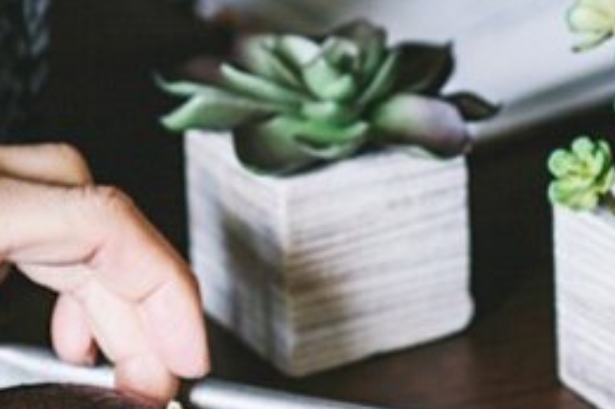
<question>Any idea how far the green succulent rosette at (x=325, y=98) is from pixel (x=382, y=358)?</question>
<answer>61 mm</answer>
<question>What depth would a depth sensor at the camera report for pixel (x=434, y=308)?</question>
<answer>Close to 918 mm.</answer>
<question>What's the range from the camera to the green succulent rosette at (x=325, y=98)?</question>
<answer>904 mm or so.</answer>
